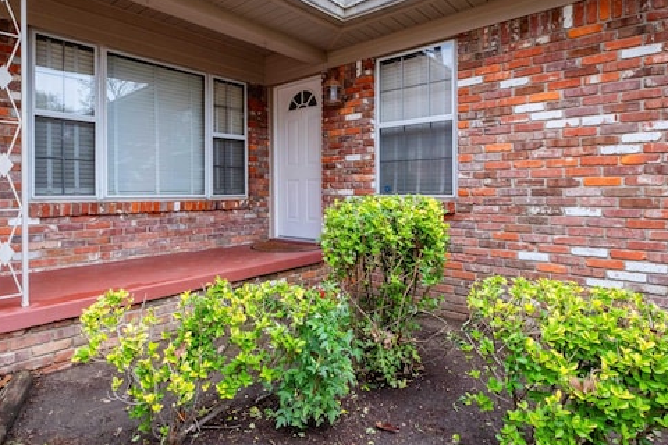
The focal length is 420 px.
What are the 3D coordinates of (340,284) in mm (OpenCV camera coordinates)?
(32, 377, 2612)

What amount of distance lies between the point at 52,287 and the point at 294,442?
2246 millimetres

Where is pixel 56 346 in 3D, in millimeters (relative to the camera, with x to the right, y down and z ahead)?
(-1824, 813, 2685)

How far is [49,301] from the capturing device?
105 inches

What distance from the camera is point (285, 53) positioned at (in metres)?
4.44

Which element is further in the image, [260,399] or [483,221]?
[483,221]

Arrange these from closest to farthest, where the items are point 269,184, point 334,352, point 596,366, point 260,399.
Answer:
1. point 596,366
2. point 334,352
3. point 260,399
4. point 269,184

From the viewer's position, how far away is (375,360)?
260 centimetres

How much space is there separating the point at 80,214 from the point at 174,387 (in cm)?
280

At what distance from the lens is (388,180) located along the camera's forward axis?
4.42 meters

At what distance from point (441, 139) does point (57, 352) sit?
3.54m

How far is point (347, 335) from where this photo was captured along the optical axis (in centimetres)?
201

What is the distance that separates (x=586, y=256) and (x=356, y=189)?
86.9 inches

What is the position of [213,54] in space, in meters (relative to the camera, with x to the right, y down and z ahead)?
(-1.44, -2.00, 4.78)

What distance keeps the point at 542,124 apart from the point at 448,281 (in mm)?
1562

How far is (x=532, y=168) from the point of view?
347cm

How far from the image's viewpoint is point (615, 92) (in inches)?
122

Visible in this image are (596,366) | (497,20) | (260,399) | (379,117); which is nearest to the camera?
(596,366)

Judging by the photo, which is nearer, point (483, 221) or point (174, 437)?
point (174, 437)

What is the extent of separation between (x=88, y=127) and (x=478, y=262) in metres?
3.81

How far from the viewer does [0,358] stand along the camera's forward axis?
8.08 ft

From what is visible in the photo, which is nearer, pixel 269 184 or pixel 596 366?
pixel 596 366

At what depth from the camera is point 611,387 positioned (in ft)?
4.56
